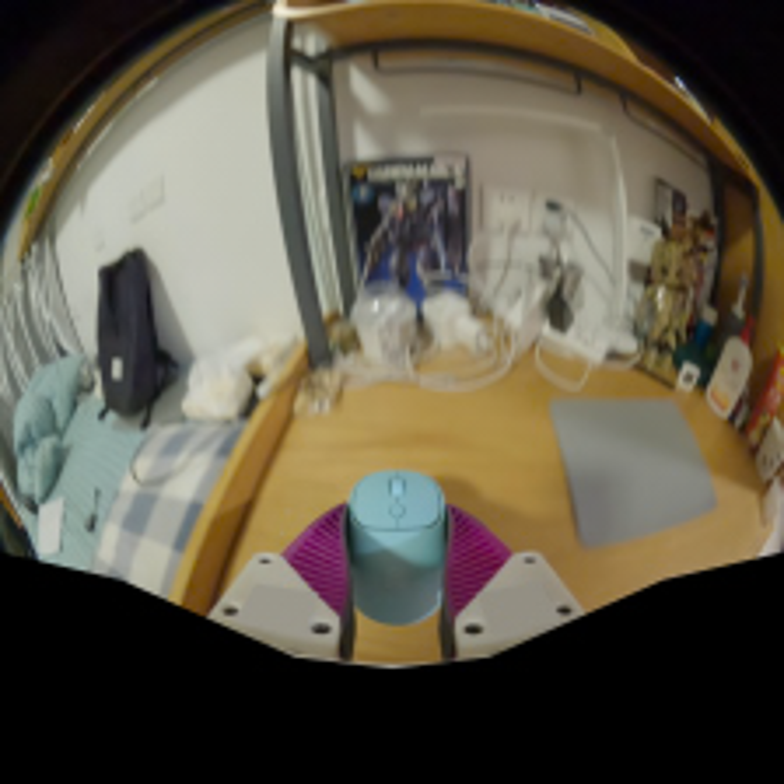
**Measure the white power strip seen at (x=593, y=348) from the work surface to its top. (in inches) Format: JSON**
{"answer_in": 1.7}

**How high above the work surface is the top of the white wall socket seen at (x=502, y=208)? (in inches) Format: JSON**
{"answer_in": 9.3}

